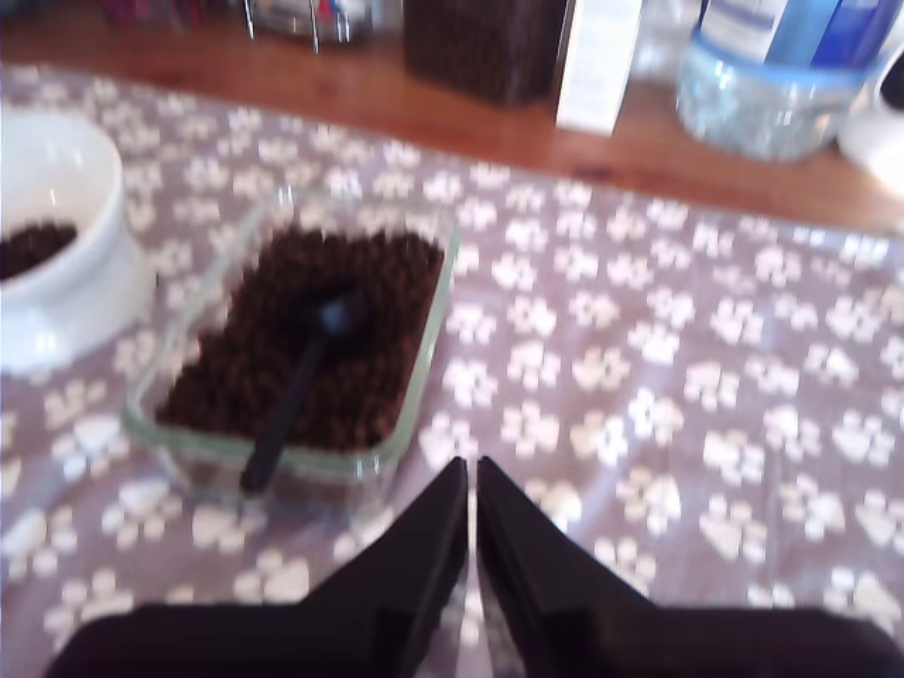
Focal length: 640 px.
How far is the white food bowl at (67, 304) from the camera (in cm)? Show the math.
True size ≈ 13.4 cm
Edges: (77, 116), (77, 356)
Apparent size = 356 - 116 = 240 px
Depth = focal length * true size / apparent size = 640 * 13.4 / 240 = 35.7 cm
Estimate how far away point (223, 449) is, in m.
0.245
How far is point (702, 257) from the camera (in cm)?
45.4
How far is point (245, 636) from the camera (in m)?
0.054
